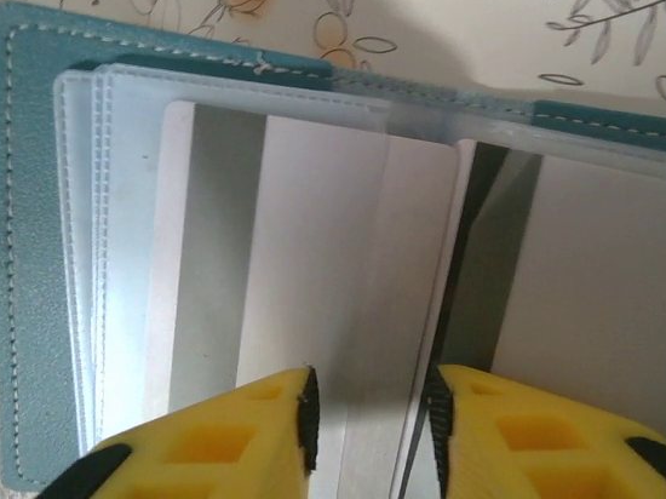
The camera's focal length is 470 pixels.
Is the card holder at (x=28, y=221) within a radius of 4 cm around the gripper fingertips?
=> No
